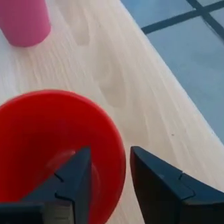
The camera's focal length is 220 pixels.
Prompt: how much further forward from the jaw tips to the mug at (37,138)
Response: 4 centimeters.

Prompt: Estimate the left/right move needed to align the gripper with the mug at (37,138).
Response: Left 5 centimeters.

